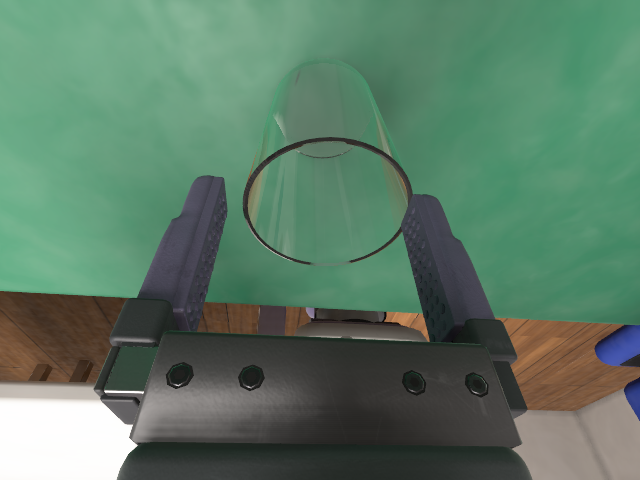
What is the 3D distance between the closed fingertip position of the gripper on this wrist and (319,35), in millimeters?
97

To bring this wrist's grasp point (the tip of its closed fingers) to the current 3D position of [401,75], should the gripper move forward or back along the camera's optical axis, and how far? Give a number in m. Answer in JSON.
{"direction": "forward", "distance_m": 0.056}

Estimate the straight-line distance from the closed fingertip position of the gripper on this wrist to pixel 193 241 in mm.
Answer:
50

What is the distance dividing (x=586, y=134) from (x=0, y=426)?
1.074 meters

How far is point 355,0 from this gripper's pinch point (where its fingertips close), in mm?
105

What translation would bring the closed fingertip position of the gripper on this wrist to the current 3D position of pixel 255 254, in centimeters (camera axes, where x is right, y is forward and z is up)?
(-5.5, 16.2, -2.7)

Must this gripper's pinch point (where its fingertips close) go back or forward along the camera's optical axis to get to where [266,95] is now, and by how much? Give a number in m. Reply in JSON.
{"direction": "forward", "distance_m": 0.062}

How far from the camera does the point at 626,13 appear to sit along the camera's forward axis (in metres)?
0.165

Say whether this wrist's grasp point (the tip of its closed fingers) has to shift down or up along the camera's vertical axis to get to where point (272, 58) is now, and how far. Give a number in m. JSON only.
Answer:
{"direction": "up", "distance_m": 0.081}

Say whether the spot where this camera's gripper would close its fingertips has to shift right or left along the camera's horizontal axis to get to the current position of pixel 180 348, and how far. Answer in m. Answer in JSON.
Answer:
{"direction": "left", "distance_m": 0.026}

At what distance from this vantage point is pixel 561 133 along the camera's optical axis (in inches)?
8.35

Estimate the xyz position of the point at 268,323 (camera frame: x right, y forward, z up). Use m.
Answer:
(-0.125, 0.821, -0.203)

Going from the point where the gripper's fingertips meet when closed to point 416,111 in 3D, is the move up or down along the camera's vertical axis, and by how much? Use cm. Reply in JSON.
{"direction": "up", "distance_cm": 6.2}

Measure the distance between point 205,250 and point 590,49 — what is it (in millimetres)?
217

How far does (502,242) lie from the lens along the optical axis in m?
0.285

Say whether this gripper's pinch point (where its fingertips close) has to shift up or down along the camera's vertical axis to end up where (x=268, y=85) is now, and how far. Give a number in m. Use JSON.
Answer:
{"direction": "up", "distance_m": 0.071}

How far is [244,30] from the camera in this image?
16.8 centimetres

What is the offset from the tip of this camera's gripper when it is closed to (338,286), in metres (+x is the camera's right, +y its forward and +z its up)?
(0.018, 0.198, -0.060)

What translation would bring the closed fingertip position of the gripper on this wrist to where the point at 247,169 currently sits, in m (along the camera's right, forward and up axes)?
(-0.048, 0.098, 0.033)

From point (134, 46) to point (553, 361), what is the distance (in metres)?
2.928
